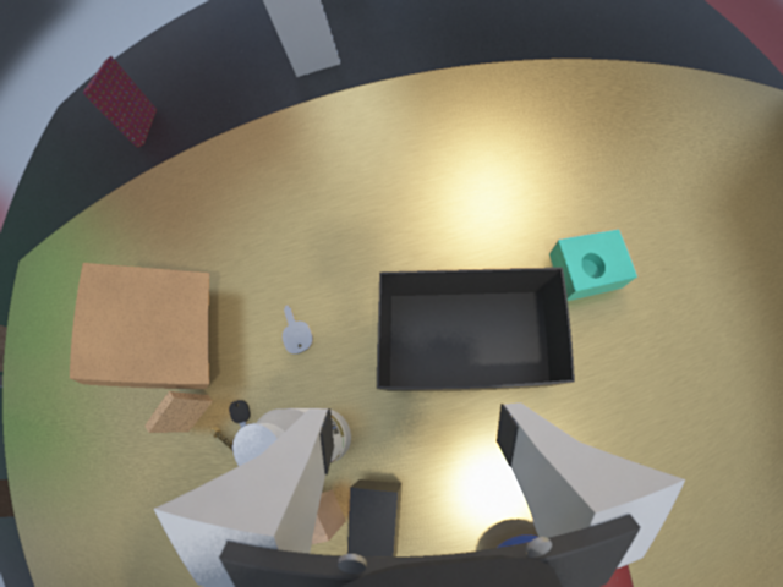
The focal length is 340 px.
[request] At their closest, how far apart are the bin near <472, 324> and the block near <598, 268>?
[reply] 1.6 cm.
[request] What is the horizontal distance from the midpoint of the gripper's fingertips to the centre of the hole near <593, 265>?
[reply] 17.5 cm.
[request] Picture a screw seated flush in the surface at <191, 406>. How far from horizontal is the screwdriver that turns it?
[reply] 0°.
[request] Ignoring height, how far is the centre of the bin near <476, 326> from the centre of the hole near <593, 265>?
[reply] 11.6 cm.
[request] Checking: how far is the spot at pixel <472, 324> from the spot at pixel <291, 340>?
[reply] 15.3 cm.
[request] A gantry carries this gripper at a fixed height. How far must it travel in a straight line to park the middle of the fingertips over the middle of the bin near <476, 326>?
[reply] 6.7 cm.
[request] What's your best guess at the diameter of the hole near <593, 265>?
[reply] 2.3 cm.
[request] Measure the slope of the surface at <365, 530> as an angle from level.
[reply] 0°.
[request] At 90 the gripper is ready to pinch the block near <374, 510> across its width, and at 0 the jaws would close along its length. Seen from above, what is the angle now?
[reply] 86°.
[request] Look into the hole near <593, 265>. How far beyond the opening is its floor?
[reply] 1.4 cm.
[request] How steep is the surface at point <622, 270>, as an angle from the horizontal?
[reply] 0°.
